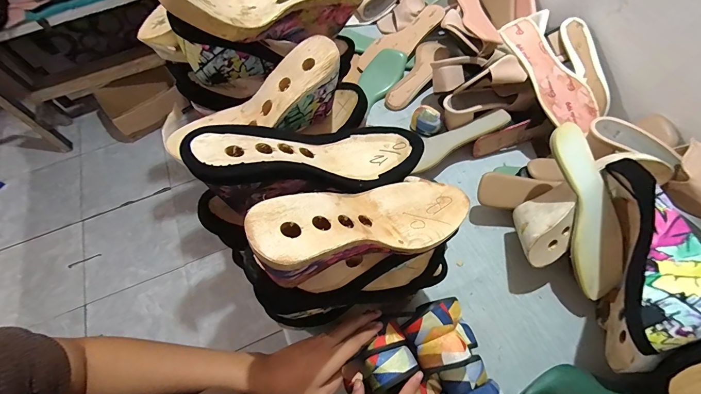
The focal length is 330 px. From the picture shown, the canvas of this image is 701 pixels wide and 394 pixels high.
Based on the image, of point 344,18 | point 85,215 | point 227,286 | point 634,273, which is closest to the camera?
point 634,273

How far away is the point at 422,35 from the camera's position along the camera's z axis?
761 millimetres

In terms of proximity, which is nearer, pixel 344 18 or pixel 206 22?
pixel 206 22

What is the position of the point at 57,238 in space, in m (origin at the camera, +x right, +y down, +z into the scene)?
(-1.224, 0.173, 1.396)

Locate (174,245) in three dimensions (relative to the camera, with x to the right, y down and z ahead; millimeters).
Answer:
(-713, 196, 1358)

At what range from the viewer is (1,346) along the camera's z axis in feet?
0.827

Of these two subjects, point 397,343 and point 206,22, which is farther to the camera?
point 397,343

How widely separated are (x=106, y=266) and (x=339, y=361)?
135.2 cm

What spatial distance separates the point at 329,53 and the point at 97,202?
60.17 inches

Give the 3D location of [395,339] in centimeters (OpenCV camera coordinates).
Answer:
(5.6, 17.7, 41.7)

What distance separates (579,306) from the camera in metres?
0.508

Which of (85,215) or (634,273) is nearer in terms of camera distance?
(634,273)

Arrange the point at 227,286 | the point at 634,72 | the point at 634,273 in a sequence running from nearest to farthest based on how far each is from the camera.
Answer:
the point at 634,273
the point at 634,72
the point at 227,286

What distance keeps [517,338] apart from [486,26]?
60.3 centimetres

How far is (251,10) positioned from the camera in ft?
1.343

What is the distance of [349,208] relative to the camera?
0.315 metres

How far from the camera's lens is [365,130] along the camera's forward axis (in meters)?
0.407

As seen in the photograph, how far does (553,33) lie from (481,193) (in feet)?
1.080

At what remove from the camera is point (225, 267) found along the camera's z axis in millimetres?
1302

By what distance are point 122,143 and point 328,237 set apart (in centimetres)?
175.0

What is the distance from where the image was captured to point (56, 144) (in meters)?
1.599

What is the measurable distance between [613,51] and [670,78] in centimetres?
10.0

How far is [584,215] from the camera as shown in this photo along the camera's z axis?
454 millimetres
